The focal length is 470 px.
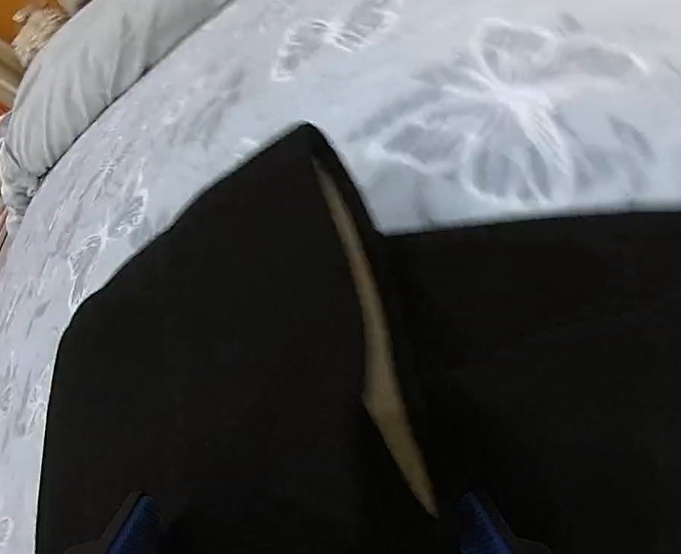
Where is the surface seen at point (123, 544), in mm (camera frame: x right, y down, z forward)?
(-46, 54, 80)

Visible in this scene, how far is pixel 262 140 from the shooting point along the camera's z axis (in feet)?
1.029

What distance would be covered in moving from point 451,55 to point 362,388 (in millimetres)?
206

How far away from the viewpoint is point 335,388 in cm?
11.9

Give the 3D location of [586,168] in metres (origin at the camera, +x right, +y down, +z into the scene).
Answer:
(0.091, -0.044, 0.157)

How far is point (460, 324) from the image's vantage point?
0.143 meters

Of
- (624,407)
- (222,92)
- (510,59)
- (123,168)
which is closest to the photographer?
(624,407)

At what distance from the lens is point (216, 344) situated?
0.148 meters

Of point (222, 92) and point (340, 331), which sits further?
point (222, 92)

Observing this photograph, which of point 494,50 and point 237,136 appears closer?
point 494,50

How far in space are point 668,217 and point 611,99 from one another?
0.069 metres

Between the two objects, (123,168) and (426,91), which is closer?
(426,91)

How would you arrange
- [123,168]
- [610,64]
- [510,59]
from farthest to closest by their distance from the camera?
[123,168], [510,59], [610,64]

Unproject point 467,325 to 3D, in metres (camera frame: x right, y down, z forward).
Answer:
(0.039, 0.014, 0.142)

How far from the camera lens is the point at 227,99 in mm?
401

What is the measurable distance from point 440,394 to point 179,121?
42.8 centimetres

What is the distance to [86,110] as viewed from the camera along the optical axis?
841mm

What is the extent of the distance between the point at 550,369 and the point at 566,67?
149 millimetres

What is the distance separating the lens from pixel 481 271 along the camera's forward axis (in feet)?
0.494

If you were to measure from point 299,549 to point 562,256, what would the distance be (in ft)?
0.381

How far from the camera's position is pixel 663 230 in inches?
4.86

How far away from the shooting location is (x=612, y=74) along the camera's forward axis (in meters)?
0.170

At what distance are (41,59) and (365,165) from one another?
1.125m
